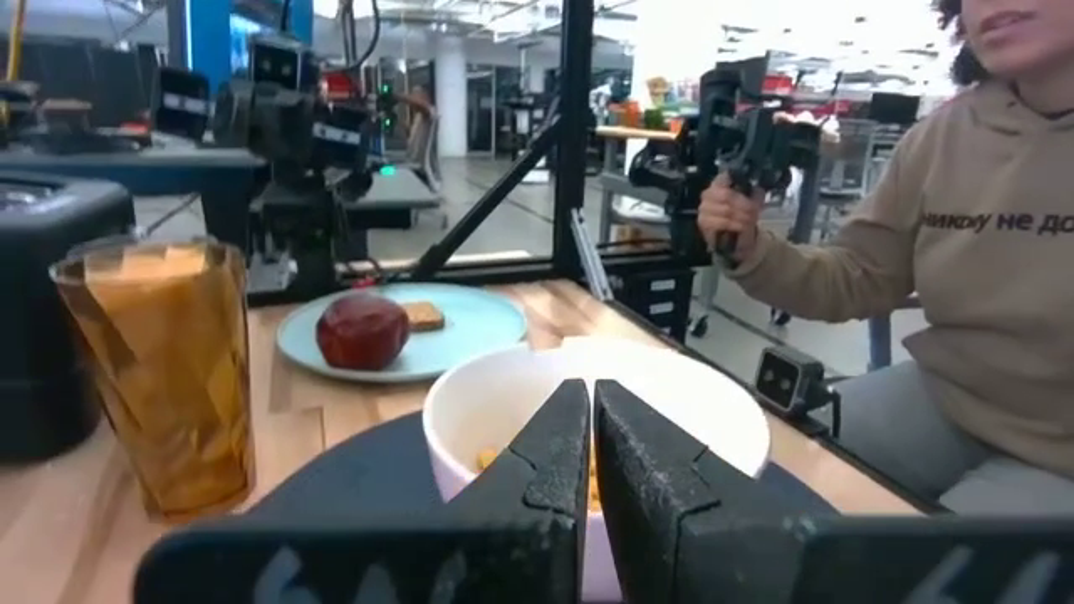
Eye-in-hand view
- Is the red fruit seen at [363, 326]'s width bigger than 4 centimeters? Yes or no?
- Yes
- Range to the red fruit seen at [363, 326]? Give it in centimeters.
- It's roughly 49.0 centimeters from the lens.
